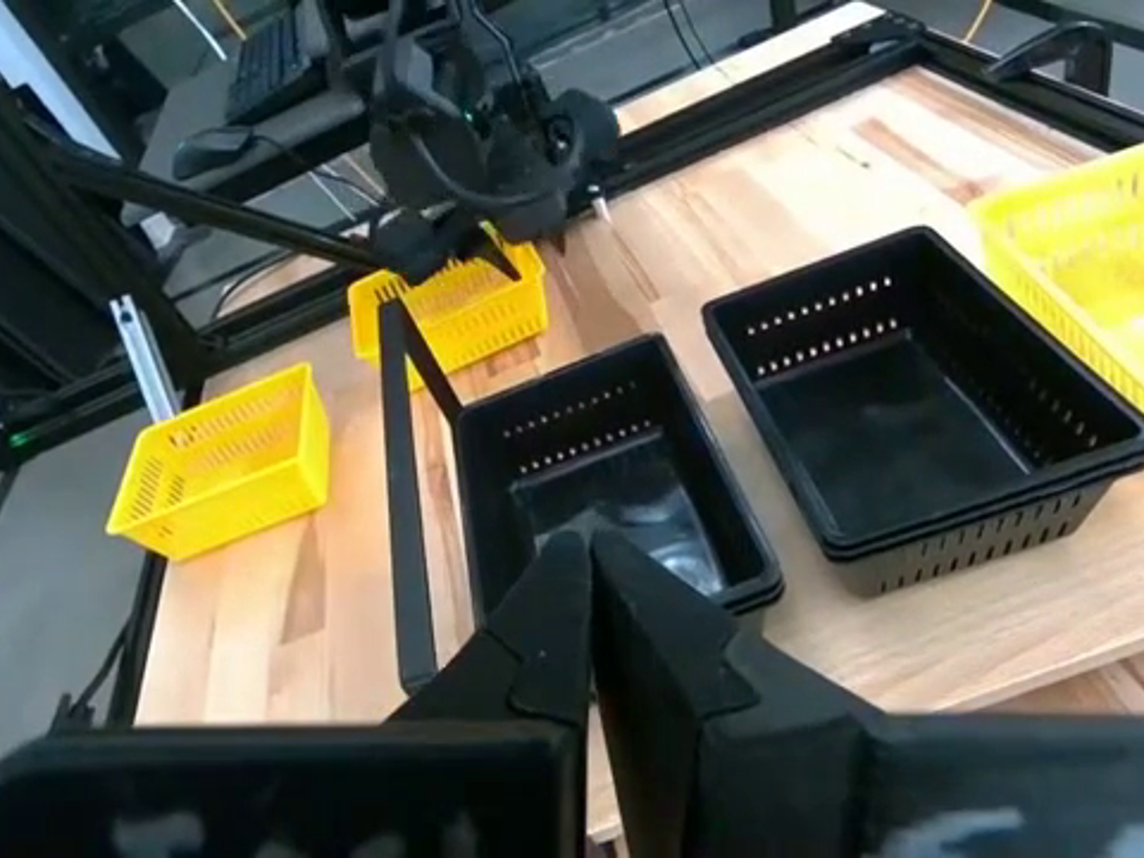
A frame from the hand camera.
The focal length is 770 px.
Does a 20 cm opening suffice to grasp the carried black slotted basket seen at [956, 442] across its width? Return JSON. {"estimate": true}
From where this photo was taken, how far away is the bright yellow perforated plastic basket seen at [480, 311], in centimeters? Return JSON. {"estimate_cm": 57.8}
